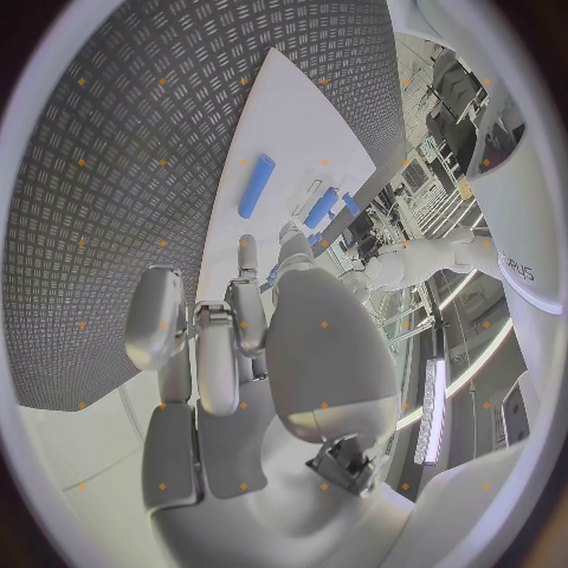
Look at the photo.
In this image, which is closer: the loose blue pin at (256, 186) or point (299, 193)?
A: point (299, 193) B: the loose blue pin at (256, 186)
B
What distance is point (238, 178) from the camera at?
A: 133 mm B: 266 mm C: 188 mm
A
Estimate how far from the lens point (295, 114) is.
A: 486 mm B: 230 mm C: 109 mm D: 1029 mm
C
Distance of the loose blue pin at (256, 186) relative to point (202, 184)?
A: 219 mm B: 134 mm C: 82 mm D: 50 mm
D
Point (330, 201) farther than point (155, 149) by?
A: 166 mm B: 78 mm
A
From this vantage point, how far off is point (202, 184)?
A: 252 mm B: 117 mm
B
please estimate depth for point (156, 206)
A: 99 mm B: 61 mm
A
